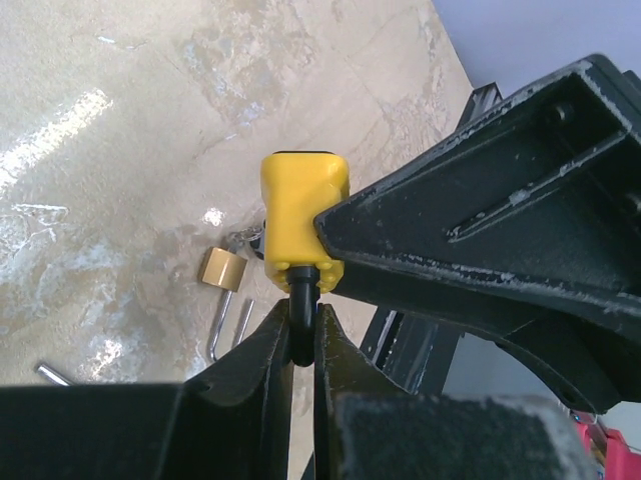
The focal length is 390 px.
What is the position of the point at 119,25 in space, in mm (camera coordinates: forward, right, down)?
(252, -135, -142)

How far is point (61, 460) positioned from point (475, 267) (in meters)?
0.10

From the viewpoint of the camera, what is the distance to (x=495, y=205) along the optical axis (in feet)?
0.35

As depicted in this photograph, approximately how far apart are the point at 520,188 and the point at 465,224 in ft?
0.06

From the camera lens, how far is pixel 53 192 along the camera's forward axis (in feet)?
0.72

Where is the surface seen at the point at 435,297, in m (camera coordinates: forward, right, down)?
(0.153, 0.042, 0.021)

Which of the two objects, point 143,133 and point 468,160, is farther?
point 143,133

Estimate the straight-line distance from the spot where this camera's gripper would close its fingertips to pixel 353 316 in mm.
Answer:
245

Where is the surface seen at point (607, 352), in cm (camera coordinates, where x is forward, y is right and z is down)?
(14.2, 10.3, 4.0)

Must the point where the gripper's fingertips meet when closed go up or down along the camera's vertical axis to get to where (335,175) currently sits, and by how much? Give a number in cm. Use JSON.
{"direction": "up", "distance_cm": 4.5}

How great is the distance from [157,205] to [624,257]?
25.2cm

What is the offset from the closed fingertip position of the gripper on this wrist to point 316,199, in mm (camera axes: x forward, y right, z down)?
(-31, 5, -37)

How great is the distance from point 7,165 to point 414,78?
434mm

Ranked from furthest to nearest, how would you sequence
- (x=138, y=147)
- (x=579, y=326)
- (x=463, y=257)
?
(x=138, y=147)
(x=579, y=326)
(x=463, y=257)

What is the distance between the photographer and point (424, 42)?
1.693 feet

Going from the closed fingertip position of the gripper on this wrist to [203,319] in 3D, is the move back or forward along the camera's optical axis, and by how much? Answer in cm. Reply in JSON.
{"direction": "forward", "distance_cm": 13.0}

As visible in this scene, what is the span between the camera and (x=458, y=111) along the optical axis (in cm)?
56.9

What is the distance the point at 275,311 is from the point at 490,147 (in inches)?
3.25

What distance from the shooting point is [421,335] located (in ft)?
1.49

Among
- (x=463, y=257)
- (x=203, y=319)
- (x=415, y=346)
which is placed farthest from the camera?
(x=415, y=346)

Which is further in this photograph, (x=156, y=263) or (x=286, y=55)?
(x=286, y=55)

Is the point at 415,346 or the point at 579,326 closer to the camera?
the point at 579,326

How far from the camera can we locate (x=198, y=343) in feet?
0.90

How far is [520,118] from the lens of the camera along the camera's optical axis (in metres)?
0.11

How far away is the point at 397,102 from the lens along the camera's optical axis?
0.46 metres

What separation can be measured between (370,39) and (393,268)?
40.3 centimetres

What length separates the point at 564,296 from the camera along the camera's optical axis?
0.313 ft
